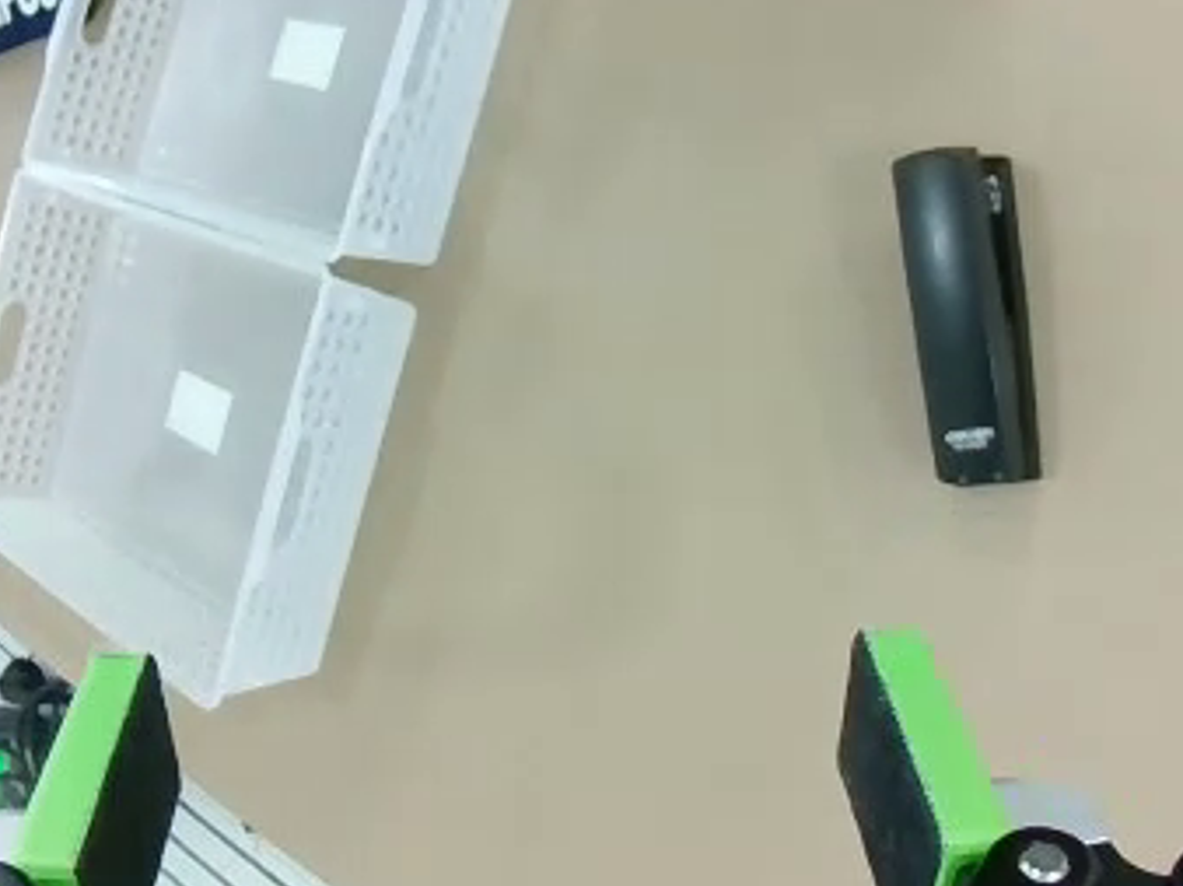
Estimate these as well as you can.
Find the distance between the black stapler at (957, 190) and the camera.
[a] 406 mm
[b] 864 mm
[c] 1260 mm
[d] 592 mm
a
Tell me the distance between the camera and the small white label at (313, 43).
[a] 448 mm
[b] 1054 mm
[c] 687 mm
c
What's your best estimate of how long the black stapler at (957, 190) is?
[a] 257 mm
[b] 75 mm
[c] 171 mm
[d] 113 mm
d
